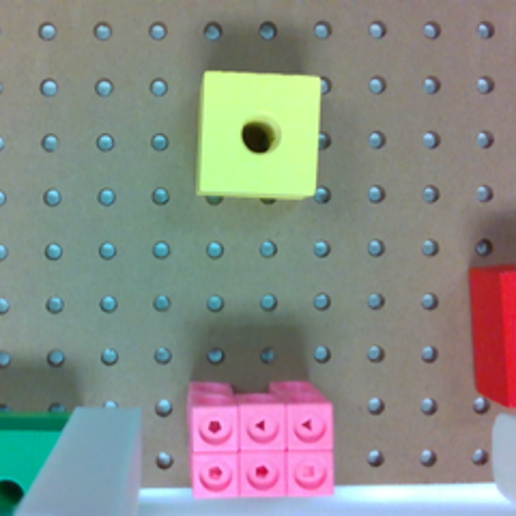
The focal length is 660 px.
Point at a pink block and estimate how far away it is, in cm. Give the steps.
Location: (308, 467)
Edge pixels: (287, 474), (334, 474)
Span in pixels = 334 - 287 = 47 px
Physical span: about 2.0 cm
Distance from the camera = focal length * physical span / span in pixels = 660 * 2.0 / 47 = 28.1 cm
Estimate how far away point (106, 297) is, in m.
0.312
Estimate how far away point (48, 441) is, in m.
0.283
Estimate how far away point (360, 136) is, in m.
0.309
